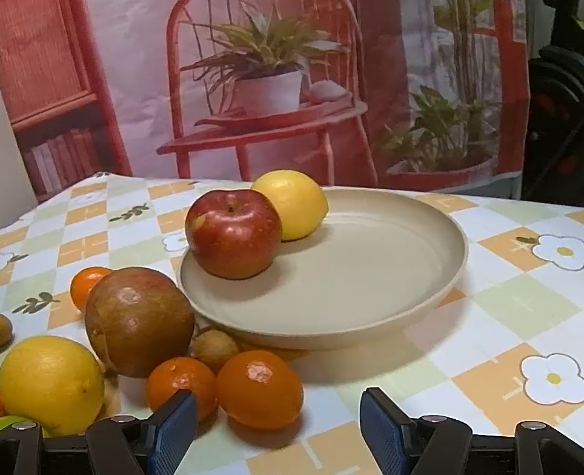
depth from camera for point x=442, y=357
=> 23.4 centimetres
What's the depth of point x=366, y=14 in this frame?
=> 91.1 centimetres
which of point x=476, y=150 and point x=188, y=461 does the camera see from farther away
=> Point x=476, y=150
Along the viewing direction, how far away is point x=73, y=468?
=> 7.8 centimetres
how far away is point x=166, y=52 from the camera in this shot
=> 82.3 centimetres
How far does the camera sit from point x=251, y=428?
=> 20.9 centimetres
Find the distance between point x=442, y=357 and point x=73, y=468.
=> 20.4 centimetres
